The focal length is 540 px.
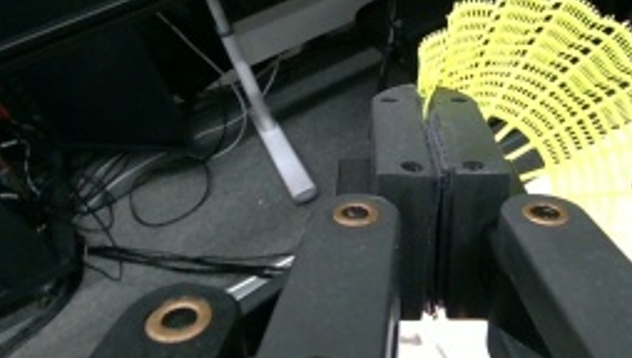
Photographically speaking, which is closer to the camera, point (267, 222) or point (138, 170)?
point (267, 222)

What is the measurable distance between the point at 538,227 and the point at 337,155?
156.3 cm

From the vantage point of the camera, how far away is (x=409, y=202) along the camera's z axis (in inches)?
3.42

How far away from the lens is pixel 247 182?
166.8cm

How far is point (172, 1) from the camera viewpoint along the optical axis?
2.875 feet

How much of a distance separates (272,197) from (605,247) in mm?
1531

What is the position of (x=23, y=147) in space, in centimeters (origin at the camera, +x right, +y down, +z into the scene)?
(-87.7, -10.0, 174.8)

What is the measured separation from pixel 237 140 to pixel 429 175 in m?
1.772

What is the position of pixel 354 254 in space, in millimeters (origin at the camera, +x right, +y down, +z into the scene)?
(5, 9, 69)

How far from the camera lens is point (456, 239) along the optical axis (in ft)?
0.282

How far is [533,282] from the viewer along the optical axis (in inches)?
2.51

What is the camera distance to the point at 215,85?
2.005 meters

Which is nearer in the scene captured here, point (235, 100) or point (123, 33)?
point (123, 33)

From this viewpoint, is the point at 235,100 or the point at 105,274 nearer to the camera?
the point at 105,274

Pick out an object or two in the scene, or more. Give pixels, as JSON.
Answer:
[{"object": "shuttlecock", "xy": [563, 83]}]

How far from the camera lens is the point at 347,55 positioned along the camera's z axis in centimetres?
203.6

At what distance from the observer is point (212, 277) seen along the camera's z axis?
4.734 ft

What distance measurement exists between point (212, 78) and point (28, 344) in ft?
3.244
